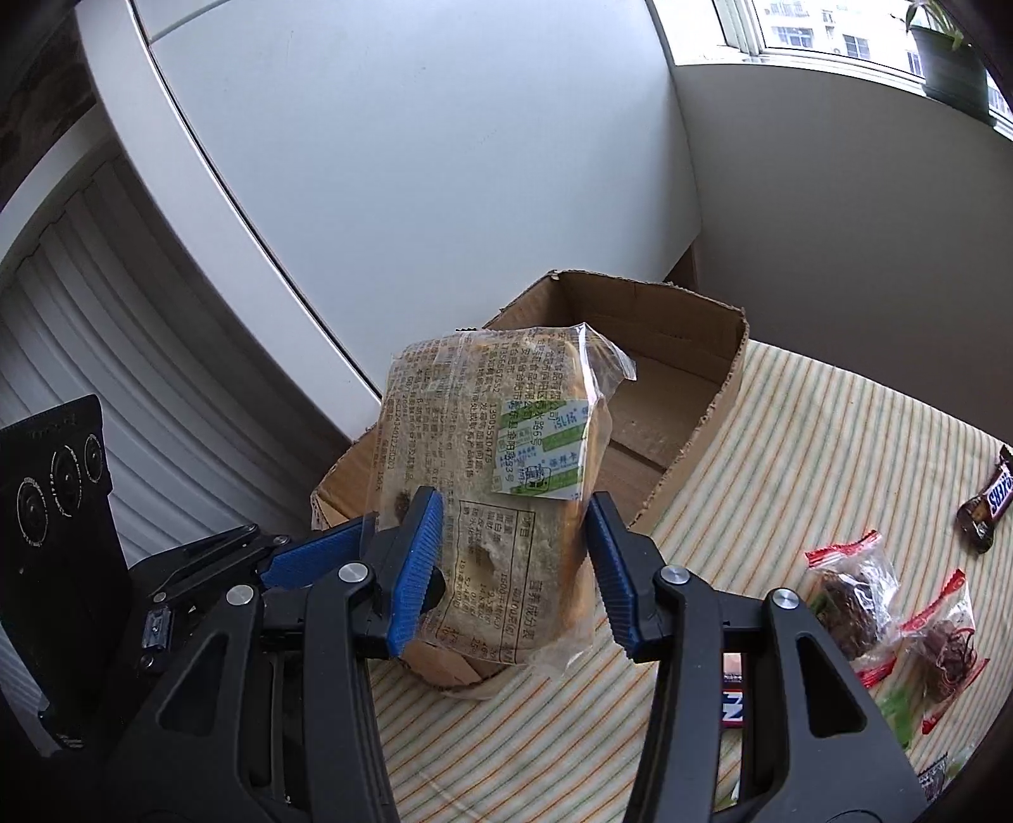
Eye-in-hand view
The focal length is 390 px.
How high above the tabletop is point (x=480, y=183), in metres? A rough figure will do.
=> It's 0.13m up.
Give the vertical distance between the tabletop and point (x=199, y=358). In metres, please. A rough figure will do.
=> Its height is 0.14m.
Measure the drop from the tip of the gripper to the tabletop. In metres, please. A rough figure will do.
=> The tips are 0.10m up.
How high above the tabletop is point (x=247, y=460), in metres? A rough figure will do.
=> It's 0.03m up.
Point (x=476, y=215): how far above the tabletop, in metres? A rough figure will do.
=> Its height is 0.11m.
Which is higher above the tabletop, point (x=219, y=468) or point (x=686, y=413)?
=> It's point (x=219, y=468).
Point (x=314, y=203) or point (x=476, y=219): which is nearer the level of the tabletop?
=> It's point (x=476, y=219).
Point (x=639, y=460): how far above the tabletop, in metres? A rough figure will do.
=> It's 0.00m up.
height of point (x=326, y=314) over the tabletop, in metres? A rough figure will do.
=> It's 0.12m up.
